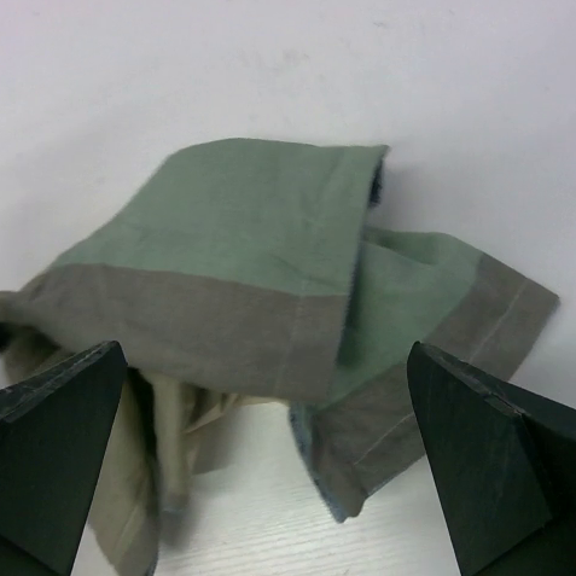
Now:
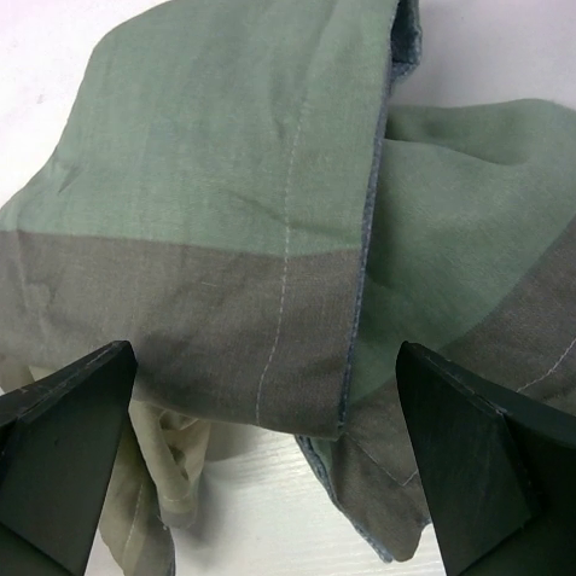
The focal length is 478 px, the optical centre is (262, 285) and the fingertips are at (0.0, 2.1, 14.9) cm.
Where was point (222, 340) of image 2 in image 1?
[255, 343]
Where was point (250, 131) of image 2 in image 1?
[286, 222]
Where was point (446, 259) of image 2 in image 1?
[390, 312]
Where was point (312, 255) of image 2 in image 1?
[318, 296]
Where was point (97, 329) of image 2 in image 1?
[162, 331]
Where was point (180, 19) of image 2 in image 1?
[238, 151]
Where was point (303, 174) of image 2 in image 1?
[317, 250]
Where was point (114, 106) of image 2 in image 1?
[187, 196]
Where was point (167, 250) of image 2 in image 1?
[223, 285]
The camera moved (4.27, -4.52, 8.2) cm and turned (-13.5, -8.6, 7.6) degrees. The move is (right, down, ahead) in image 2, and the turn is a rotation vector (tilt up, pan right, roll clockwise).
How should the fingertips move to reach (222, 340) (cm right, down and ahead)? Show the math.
Same point in image 1: (255, 343)
Lens distortion: small
With the camera's turn undone = (255, 343) rotated by (13.5, 8.6, -7.6) degrees = (328, 226)
Disparity in y = 226 − 340 = -114 px
Pixels from centre = 226 − 285 = -59 px
Depth = (focal length × move down − pixels from centre × move ahead) / disparity = (478 × (-4.52) − (-59) × 8.2) / (-114) = (-2160.56 − (-483.8)) / (-114) = -1676.76 / (-114) = 14.7 cm
Right of the camera = (x − centre x) × depth / focal length = (222 − 262) × 14.7 / 478 = -1.2 cm
Down from the camera = (y − centre y) × depth / focal length = (340 − 285) × 14.7 / 478 = 1.7 cm
Offset = (right, down, depth) − fingertips = (-1.2, 1.7, 14.7) − (0.0, 2.1, 14.9) = (-1.2, -0.4, -0.2) cm
Between the fingers? yes
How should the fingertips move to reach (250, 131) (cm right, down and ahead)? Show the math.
Same point in image 1: (286, 222)
Lens distortion: small
With the camera's turn undone = (286, 222) rotated by (13.5, 8.6, -7.6) degrees = (346, 91)
Disparity in x = 346 − 250 = 96 px
Pixels from centre = 346 − 262 = 84 px
Depth = (focal length × move right − pixels from centre × move ahead) / disparity = (478 × 4.27 − 84 × 8.2) / 96 = (2041.06 − 688.8) / 96 = 1352.26 / 96 = 14.1 cm
Right of the camera = (x − centre x) × depth / focal length = (250 − 262) × 14.1 / 478 = -0.4 cm
Down from the camera = (y − centre y) × depth / focal length = (131 − 285) × 14.1 / 478 = -4.5 cm
Offset = (right, down, depth) − fingertips = (-0.4, -4.5, 14.1) − (0.0, 2.1, 14.9) = (-0.4, -6.6, -0.8) cm
Between the fingers? no
